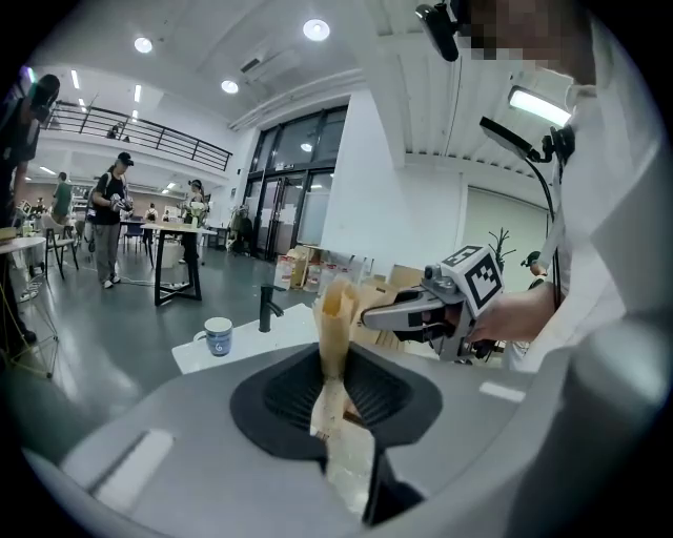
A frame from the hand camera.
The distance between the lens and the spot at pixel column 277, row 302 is 2.0 m.
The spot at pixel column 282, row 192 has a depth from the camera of 4.0 m.
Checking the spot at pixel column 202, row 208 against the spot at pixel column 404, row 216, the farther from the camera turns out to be the spot at pixel column 404, row 216.
